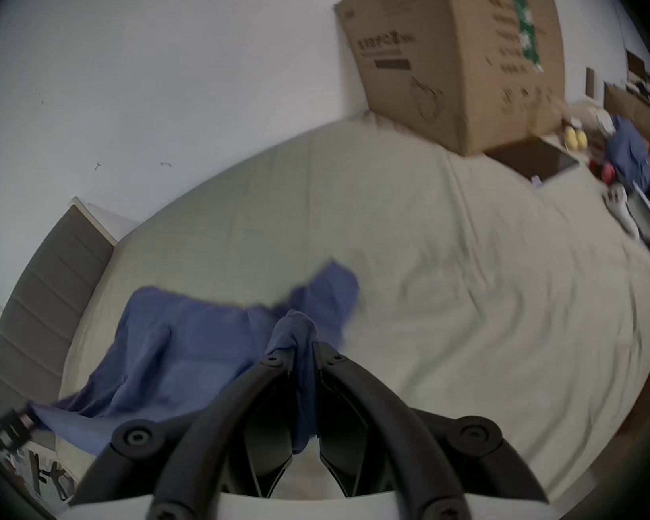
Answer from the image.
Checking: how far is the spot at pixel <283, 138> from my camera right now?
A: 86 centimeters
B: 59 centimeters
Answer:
A
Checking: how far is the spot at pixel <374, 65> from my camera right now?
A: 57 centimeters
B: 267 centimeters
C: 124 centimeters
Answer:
A
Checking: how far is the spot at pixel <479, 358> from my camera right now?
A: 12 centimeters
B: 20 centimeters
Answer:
B
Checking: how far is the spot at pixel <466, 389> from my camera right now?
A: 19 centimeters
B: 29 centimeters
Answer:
A
